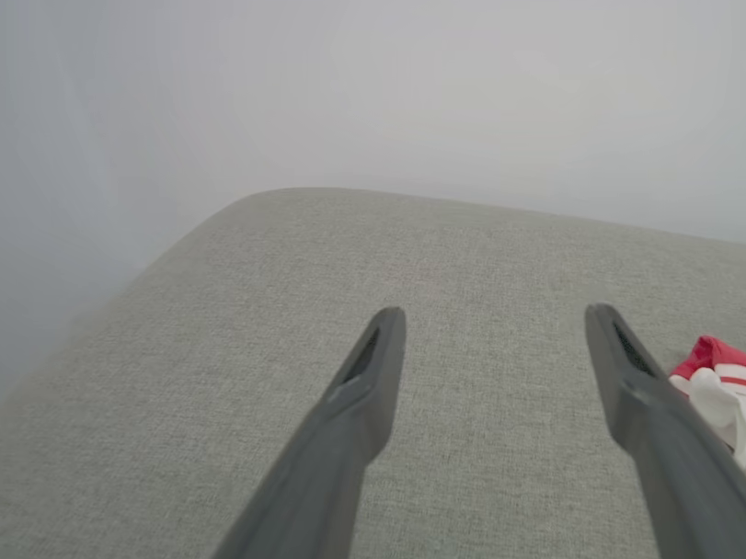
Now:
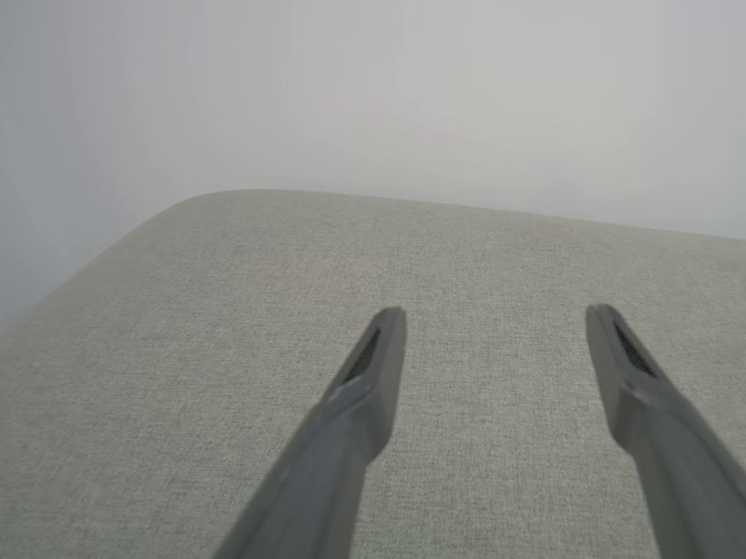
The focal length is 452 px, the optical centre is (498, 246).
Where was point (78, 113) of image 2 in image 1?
[144, 103]
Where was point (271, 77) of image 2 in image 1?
[334, 67]
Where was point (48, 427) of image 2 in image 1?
[95, 480]
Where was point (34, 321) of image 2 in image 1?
[89, 341]
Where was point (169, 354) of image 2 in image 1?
[222, 394]
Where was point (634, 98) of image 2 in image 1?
[730, 92]
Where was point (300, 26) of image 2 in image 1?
[364, 12]
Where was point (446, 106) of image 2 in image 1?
[517, 99]
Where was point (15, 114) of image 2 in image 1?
[83, 103]
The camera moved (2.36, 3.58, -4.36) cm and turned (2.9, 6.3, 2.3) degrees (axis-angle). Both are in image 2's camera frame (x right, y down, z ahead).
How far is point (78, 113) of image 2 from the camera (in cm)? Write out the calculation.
Same point in image 1: (144, 103)
Lens distortion: too large to triangulate
Depth by eye ≈ 56.6 cm
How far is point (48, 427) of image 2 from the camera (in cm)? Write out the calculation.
Same point in image 1: (95, 480)
Lens distortion: too large to triangulate
Depth by eye ≈ 21.9 cm
